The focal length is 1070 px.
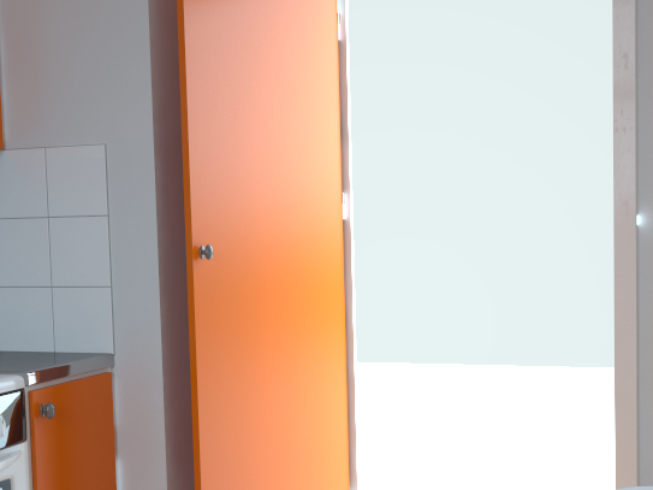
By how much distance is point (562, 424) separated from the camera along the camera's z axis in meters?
11.7

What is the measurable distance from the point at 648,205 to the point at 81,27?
1.71 m

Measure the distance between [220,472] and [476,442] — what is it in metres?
8.41

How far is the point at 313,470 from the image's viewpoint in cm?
329

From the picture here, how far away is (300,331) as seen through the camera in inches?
127

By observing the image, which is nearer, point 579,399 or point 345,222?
point 345,222

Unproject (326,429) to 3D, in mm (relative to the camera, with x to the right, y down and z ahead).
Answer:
(0, 587, 3373)

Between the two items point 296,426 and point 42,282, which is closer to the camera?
point 42,282

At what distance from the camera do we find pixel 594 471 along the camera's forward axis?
9475 mm

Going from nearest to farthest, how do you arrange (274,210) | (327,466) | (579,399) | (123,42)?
1. (123,42)
2. (274,210)
3. (327,466)
4. (579,399)

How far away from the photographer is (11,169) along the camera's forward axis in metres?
2.93

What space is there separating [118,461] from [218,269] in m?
0.58

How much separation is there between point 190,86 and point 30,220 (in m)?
0.59

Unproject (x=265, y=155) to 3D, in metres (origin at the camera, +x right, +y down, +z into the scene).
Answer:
(-0.17, -0.25, 3.06)

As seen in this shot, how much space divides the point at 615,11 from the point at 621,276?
79 centimetres

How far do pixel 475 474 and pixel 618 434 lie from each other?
6459 mm

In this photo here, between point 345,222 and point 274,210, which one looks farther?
point 345,222

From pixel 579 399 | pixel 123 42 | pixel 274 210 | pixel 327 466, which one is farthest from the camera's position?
pixel 579 399

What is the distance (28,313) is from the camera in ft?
9.59

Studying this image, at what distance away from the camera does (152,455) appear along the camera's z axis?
110 inches

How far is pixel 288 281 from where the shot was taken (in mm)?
3164

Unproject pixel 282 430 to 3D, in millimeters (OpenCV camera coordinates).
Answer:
(-131, 545, 3116)

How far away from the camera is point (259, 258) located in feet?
9.89
